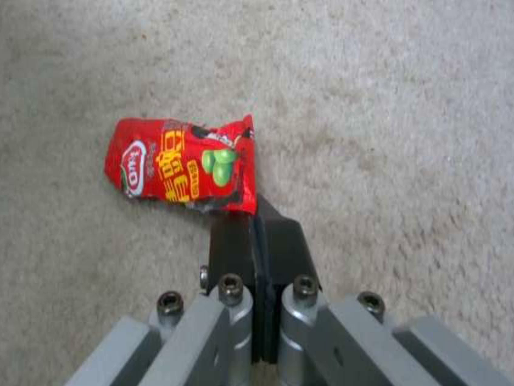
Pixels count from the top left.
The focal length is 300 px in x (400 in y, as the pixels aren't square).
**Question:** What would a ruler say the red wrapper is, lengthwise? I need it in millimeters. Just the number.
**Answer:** 71

